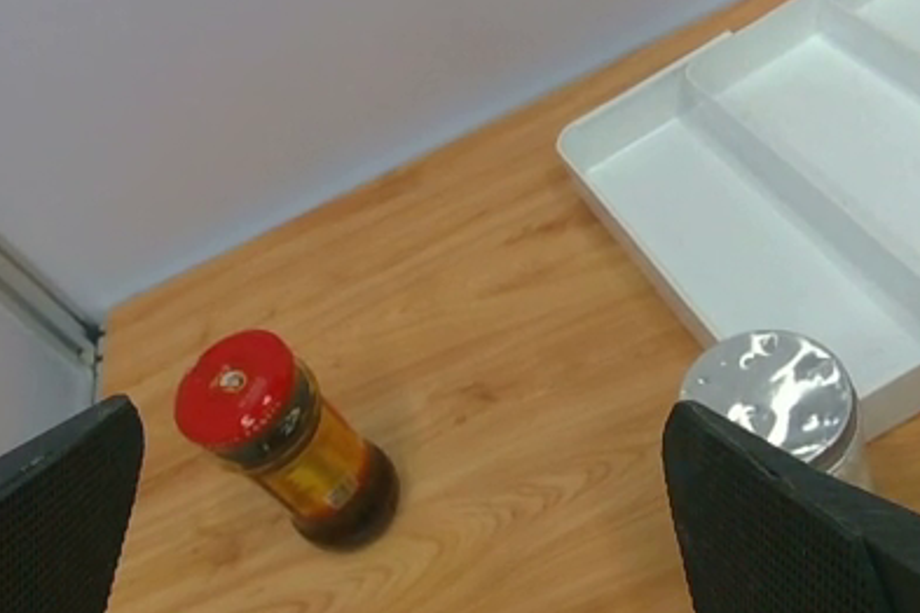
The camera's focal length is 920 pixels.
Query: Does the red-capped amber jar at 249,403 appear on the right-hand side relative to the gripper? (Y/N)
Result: N
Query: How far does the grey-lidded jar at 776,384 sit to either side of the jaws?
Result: 12.4 centimetres right
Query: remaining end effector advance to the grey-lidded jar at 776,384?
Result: around 9.7 centimetres
